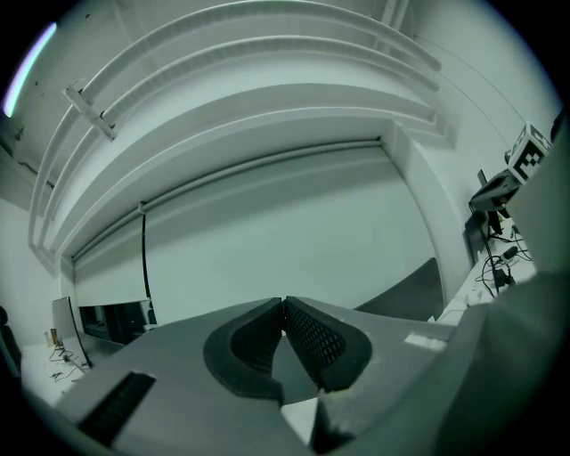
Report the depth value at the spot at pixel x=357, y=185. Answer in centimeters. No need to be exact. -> 69 centimeters.
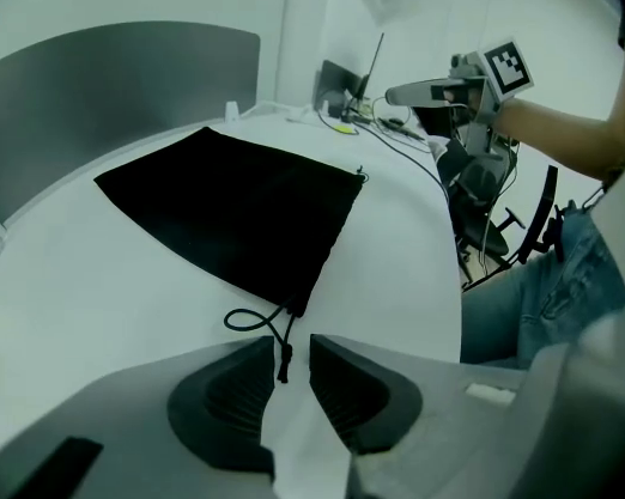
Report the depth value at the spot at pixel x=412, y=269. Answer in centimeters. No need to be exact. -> 18 centimeters.
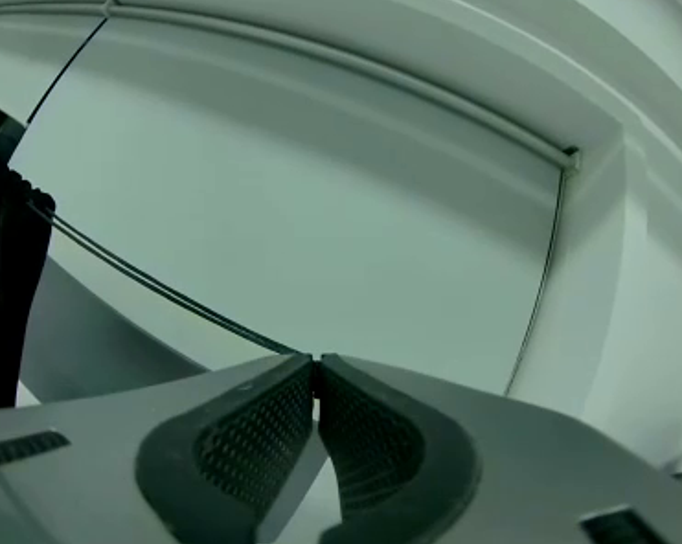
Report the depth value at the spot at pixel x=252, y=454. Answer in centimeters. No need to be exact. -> 8 centimeters.
